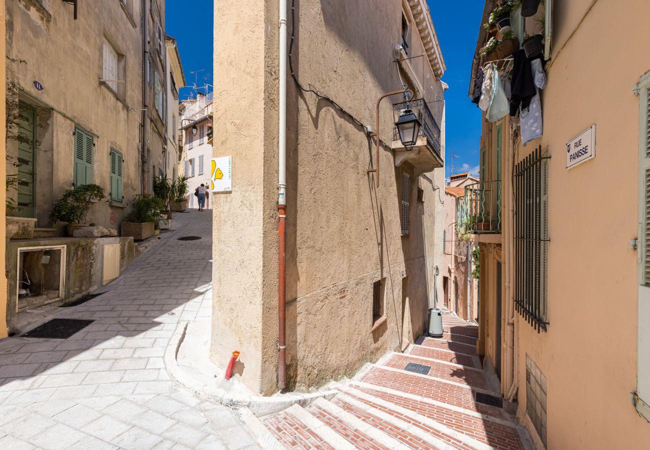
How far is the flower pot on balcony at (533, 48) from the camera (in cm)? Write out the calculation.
Opposite edges: (533, 35), (533, 58)
Real size: about 28.5 cm
Size in pixels = 58 - 35 = 23 px
Focal length: about 340 px
Distance from the camera = focal length * real size / size in pixels = 340 * 28.5 / 23 = 421.3 cm
